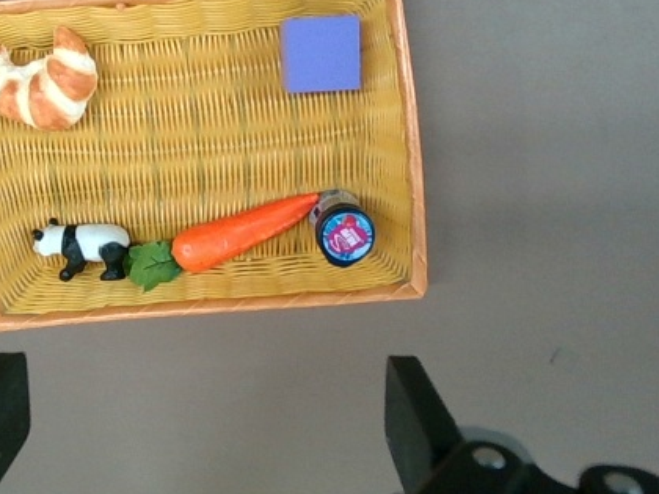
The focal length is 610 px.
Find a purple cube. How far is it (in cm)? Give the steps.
Position in the image: (322, 54)
Edges: (281, 54), (360, 54)
Apparent size = 360 - 281 = 79 px
Actual size ≈ 6.4 cm
Depth = focal length * actual size / apparent size = 610 * 6.4 / 79 = 49.4 cm
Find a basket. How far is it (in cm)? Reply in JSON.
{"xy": [193, 135], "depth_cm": 57.2}
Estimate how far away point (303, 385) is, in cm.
60.7
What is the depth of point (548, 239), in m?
0.587
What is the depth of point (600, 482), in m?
0.097
